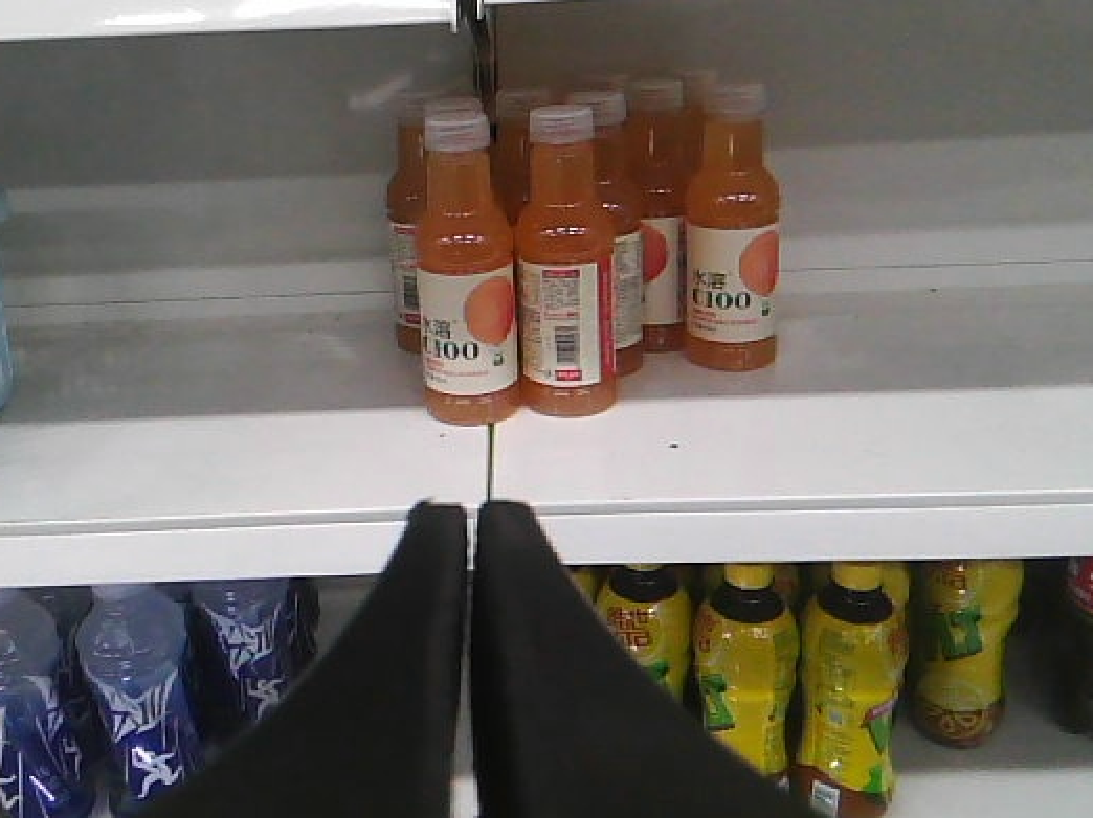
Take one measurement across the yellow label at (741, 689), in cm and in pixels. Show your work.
True size ≈ 5.8 cm
Edges: (697, 686), (789, 693)
Size in the image = √((789 − 697)² + (693 − 686)²) = 92 px
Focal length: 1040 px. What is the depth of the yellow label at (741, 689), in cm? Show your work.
Distance = focal length × true size / size in the image = 1040 × 5.8 / 92 = 65.6 cm
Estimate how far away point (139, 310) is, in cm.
89.6
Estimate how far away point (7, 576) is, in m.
0.584
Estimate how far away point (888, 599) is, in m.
0.665
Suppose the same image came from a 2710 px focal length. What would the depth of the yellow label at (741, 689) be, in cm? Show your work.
Distance = focal length × true size / size in the image = 2710 × 5.8 / 92 = 170.8 cm
